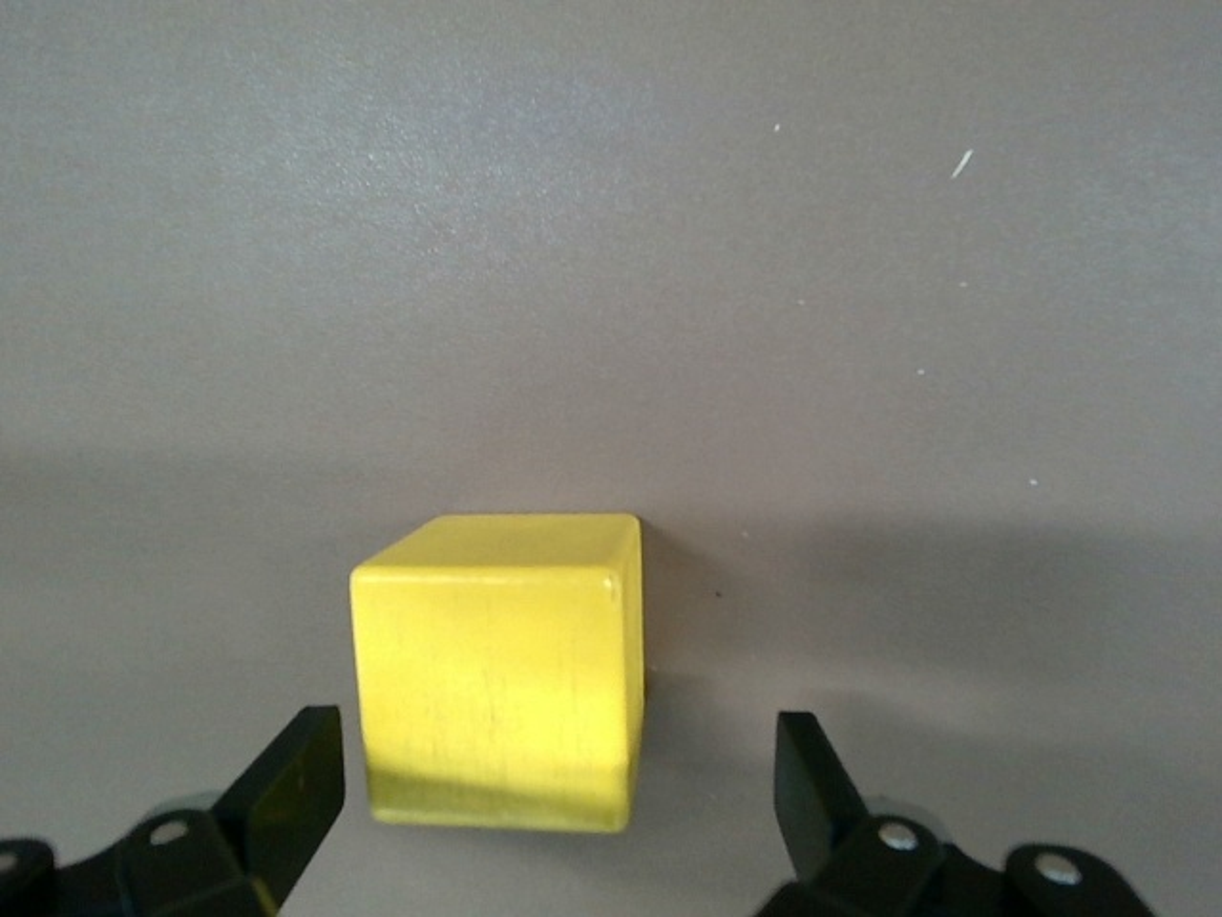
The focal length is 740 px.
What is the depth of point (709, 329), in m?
0.167
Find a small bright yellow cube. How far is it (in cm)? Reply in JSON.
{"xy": [493, 621], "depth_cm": 13.0}
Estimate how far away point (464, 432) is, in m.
0.176
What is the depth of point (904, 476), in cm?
16.6
